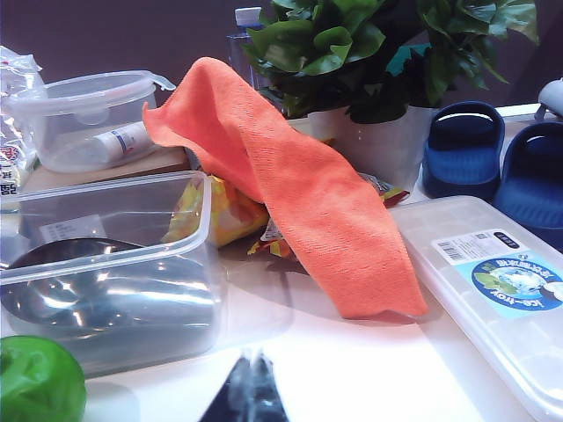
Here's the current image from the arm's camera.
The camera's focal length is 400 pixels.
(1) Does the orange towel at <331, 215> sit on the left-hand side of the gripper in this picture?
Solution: no
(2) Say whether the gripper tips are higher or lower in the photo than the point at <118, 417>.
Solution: higher
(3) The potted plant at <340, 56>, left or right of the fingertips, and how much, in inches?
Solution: right by 1.8 in
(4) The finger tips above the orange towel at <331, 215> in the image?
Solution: no
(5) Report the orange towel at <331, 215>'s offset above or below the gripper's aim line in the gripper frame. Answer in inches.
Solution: down by 3.7 in
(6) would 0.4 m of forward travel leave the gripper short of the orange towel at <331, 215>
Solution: no
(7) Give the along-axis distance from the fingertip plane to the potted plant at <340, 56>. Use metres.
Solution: ~0.271 m
